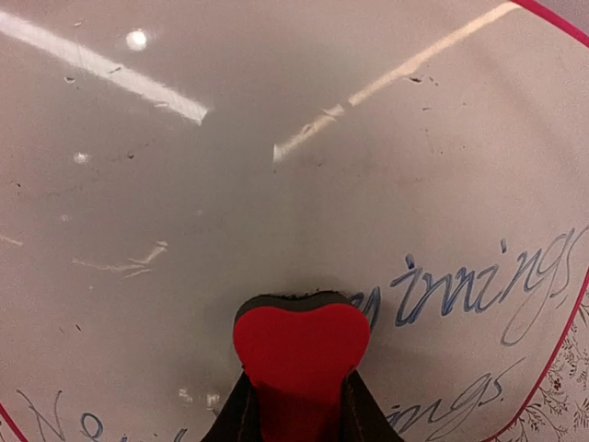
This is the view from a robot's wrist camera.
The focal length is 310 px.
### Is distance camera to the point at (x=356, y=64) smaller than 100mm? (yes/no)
yes

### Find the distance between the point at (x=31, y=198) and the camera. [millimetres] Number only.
75

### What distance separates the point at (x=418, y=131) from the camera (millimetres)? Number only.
89

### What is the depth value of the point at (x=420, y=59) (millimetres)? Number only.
82

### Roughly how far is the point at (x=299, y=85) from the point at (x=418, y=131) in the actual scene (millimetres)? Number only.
39

